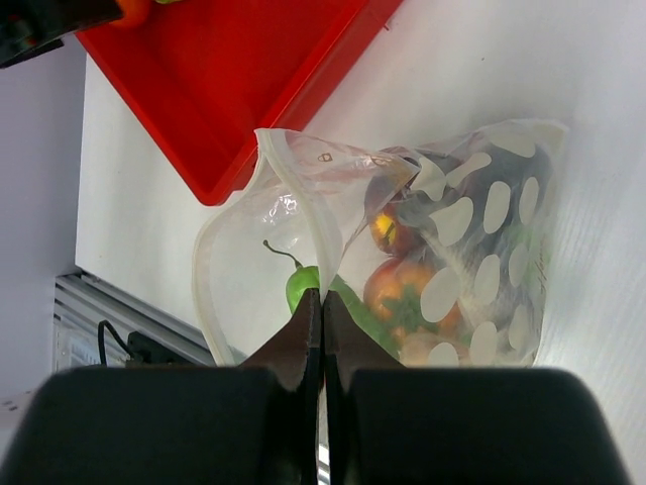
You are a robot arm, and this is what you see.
Pick the nearer of the spot at (310, 313) and the spot at (80, 47).
The spot at (310, 313).
Pick the nearer of the spot at (286, 114) and the spot at (363, 337).
The spot at (363, 337).
Pick the nearer of the spot at (312, 132) and the spot at (581, 66).
The spot at (581, 66).
I'm checking: the spot at (299, 180) further than 0.06 meters from the camera?
Yes.
How distant is the spot at (581, 66) from the spot at (80, 47)? A rough figure will do.
Approx. 0.66 meters.
